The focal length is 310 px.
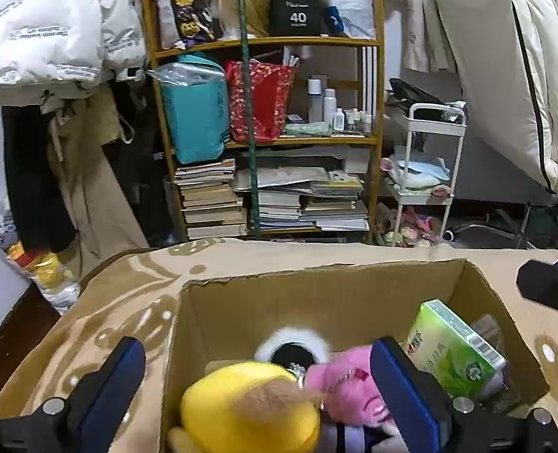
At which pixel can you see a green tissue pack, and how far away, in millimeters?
(451, 350), 173 millimeters

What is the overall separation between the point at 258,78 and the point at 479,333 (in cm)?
85.2

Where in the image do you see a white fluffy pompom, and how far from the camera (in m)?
[294,338], 0.250 m

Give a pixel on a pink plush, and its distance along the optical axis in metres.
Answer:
(344, 391), 0.153 metres

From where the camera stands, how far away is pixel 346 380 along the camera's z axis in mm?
156

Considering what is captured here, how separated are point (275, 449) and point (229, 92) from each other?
0.92 meters

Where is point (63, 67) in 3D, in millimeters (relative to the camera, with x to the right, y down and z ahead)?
(-435, -348, 476)

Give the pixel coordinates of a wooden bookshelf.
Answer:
(313, 141)

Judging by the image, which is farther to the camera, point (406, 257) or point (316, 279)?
point (406, 257)

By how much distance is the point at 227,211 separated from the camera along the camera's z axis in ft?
3.46

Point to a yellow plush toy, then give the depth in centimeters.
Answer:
[253, 424], 13.3 centimeters

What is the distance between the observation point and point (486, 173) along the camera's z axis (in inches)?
50.23

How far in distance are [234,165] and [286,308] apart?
795 mm

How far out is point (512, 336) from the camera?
17.7cm

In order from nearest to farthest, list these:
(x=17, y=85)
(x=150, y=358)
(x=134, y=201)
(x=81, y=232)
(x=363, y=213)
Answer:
(x=150, y=358)
(x=17, y=85)
(x=81, y=232)
(x=134, y=201)
(x=363, y=213)

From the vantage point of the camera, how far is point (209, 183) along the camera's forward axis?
39.00 inches

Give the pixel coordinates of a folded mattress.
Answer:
(512, 51)

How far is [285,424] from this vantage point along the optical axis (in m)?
0.14

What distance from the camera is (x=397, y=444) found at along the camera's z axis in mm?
142

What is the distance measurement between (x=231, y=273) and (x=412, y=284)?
0.828 feet

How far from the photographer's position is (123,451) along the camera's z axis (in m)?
0.20

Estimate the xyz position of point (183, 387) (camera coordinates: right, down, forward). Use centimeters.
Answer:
(-6.0, 10.2, 17.3)

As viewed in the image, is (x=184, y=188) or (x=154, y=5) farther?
(x=184, y=188)
